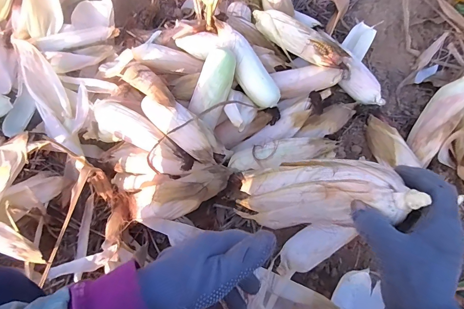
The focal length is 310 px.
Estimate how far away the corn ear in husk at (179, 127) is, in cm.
60.6
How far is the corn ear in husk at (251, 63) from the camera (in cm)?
69.6
